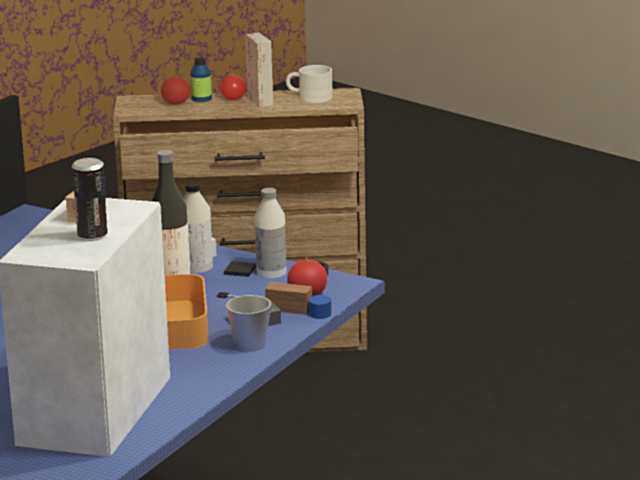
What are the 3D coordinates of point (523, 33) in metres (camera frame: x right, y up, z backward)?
(0.712, 0.722, -6.760)

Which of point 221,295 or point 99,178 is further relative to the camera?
point 221,295

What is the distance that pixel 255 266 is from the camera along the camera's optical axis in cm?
405.7

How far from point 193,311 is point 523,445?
4.036ft

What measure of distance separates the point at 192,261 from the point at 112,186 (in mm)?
2484

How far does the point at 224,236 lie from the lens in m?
5.115

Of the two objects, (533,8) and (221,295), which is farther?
(533,8)

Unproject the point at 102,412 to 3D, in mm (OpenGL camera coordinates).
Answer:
(-370, -293, -3286)

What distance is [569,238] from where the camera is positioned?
234.88 inches

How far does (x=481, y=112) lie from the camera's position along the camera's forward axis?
7.003m

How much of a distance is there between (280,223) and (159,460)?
773mm

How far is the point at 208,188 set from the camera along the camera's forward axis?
5061mm

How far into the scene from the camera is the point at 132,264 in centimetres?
334.6

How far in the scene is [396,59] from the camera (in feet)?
23.661

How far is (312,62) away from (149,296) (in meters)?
4.163

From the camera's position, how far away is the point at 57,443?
3.336 m

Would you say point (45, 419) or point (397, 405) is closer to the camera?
point (45, 419)

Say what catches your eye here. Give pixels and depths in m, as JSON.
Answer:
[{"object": "tile", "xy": [240, 268], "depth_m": 4.033}]
